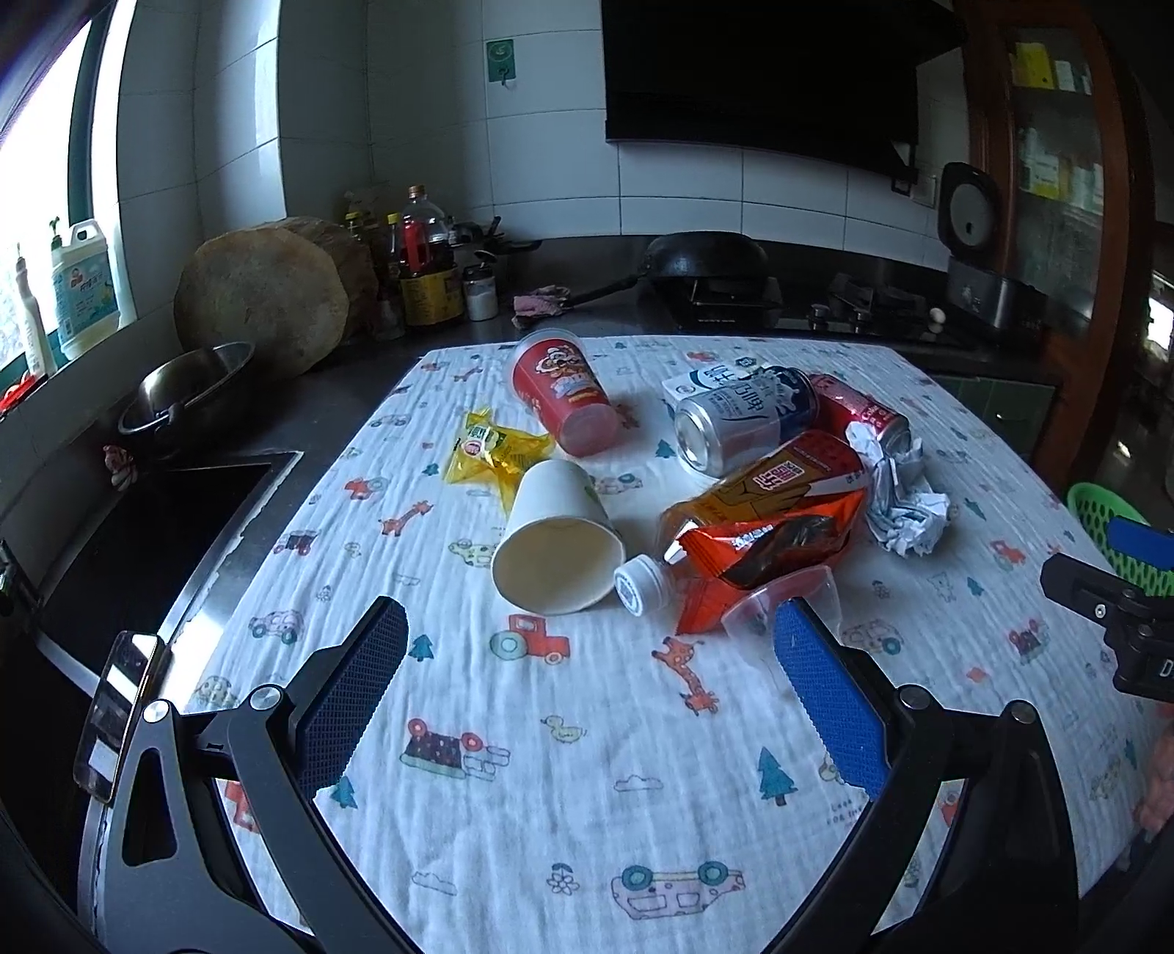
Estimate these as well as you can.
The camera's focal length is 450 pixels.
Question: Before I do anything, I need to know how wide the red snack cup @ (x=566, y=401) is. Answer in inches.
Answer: about 2.5 inches

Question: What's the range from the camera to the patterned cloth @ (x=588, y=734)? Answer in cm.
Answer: about 19.6 centimetres

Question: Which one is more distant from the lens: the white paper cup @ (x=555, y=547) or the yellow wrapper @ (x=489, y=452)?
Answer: the yellow wrapper

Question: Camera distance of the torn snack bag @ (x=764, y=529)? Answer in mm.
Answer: about 188 millimetres

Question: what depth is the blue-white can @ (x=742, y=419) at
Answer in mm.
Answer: about 314 millimetres

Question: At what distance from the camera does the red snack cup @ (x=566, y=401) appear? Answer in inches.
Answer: about 14.7 inches

